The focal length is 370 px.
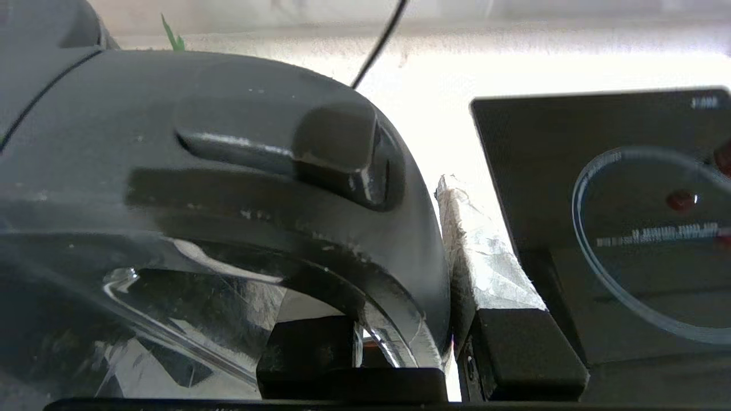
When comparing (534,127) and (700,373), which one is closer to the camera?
(700,373)

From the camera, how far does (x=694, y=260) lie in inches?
13.83

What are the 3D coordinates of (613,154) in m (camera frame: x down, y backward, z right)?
(-0.061, -0.404, 0.269)

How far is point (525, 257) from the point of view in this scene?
1.143 ft

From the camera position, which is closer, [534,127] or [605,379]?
[605,379]

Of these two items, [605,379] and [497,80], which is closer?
[605,379]

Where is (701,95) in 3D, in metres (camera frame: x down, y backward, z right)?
(-0.138, -0.438, 0.398)

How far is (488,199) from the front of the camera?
14.67 inches

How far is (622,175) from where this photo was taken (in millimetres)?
393

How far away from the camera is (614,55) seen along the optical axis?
447mm

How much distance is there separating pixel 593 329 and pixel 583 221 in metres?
0.106

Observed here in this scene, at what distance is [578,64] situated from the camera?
441mm

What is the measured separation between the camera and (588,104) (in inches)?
16.94

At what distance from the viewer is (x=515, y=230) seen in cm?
36.2

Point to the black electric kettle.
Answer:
(228, 143)

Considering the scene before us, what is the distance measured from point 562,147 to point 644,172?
0.286 ft

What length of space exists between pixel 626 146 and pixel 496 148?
146 mm

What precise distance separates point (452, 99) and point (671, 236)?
261 millimetres
